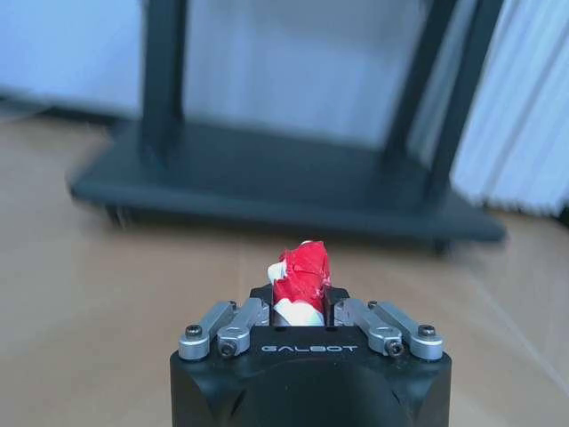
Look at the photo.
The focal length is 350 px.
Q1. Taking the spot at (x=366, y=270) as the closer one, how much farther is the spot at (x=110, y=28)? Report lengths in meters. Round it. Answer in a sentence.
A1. How much farther the spot at (x=110, y=28) is than the spot at (x=366, y=270) from the camera: 0.20 meters.

